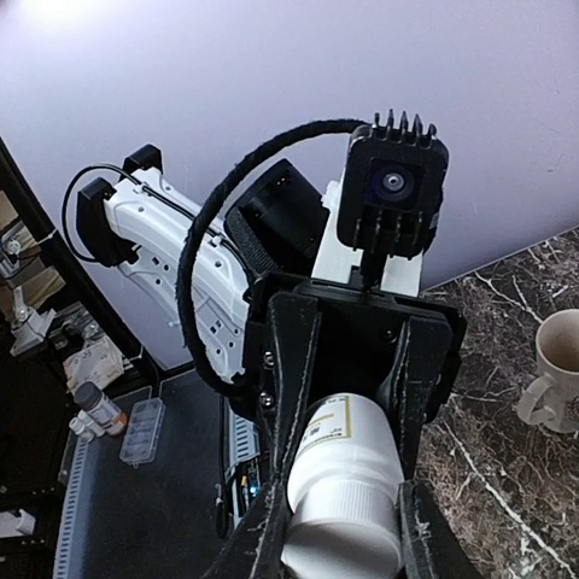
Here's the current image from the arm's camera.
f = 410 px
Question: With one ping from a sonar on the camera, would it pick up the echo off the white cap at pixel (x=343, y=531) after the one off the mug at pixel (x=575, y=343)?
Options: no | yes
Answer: no

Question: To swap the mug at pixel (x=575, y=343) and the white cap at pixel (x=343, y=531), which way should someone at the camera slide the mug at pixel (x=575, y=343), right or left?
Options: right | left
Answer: left

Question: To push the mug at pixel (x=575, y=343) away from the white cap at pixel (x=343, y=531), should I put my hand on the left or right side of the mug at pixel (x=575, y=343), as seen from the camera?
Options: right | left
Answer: left

